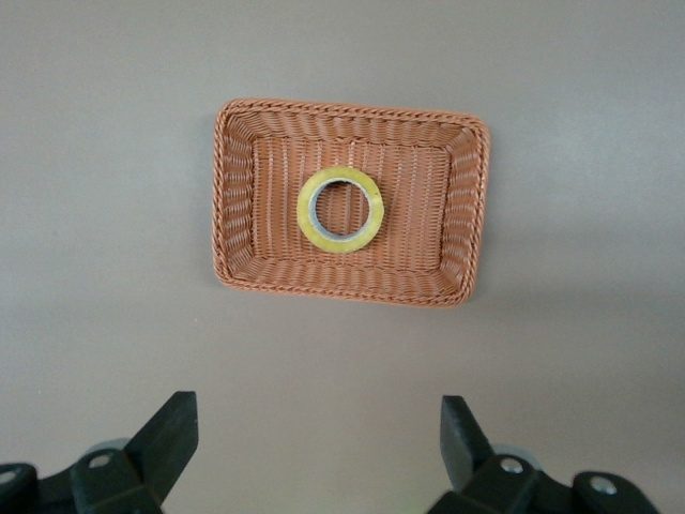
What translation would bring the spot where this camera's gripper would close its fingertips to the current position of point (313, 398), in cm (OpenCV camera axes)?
(-4.0, 14.7, 46.9)

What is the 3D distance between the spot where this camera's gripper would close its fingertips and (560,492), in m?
0.09

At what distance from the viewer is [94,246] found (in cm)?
62.0

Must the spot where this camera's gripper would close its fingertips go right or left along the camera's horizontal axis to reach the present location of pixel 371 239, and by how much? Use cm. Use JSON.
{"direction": "right", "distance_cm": 4.7}

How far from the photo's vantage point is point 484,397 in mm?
616

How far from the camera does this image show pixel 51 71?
1.918 feet

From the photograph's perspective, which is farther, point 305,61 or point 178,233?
point 178,233

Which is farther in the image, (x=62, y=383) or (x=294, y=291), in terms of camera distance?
(x=62, y=383)

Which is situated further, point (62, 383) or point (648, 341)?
point (62, 383)

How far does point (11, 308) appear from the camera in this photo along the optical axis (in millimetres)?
641

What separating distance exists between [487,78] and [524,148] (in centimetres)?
10.6

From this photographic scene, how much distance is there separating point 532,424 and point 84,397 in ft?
2.29

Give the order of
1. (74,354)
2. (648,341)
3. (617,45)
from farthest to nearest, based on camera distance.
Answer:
1. (74,354)
2. (648,341)
3. (617,45)

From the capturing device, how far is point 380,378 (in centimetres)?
62.2

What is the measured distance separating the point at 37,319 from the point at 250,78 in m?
0.49

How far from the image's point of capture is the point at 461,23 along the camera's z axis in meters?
0.54

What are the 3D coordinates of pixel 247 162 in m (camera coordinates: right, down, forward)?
(-0.137, -0.139, 0.580)

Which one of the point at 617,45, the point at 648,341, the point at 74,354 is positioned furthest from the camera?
the point at 74,354

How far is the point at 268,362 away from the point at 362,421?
17.0 centimetres

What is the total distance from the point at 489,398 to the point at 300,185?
41.9 cm

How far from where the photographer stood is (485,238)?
58.3cm

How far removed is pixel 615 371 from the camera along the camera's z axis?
59.8 cm

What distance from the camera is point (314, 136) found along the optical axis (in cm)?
56.8

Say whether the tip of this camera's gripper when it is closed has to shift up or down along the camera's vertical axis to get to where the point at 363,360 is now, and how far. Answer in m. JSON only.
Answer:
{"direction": "down", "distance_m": 0.085}

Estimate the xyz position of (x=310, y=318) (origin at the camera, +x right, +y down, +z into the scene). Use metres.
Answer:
(-0.052, 0.084, 0.617)

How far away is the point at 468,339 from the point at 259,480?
39.8cm

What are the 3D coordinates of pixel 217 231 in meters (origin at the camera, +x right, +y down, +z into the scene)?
(-0.169, -0.039, 0.547)
